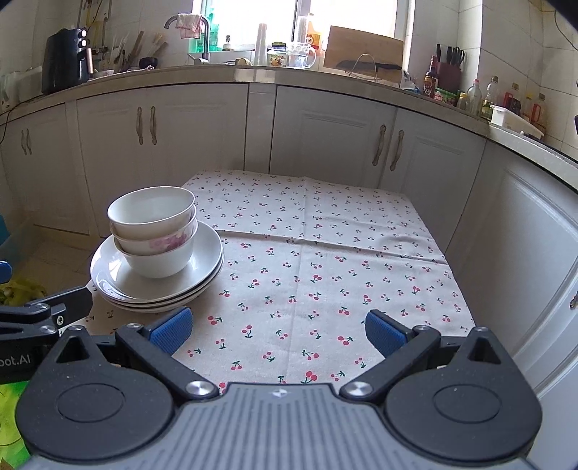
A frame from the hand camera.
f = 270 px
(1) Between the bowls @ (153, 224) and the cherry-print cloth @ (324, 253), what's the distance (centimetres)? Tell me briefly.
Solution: Roughly 26.4 cm in a straight line.
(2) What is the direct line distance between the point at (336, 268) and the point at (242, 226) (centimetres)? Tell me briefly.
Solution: Close to 18.2 cm.
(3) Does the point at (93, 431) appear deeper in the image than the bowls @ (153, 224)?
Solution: nope
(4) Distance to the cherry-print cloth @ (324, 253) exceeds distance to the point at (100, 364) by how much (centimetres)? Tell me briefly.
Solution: Depth difference is 36.9 cm.
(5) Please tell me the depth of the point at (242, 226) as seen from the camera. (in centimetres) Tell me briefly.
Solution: About 47.0 cm.
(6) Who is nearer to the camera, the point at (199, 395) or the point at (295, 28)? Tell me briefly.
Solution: That would be the point at (199, 395).
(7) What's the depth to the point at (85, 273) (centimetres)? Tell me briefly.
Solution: The depth is 106.6 cm.
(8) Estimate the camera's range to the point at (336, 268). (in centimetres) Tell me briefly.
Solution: It's 39.3 cm away.
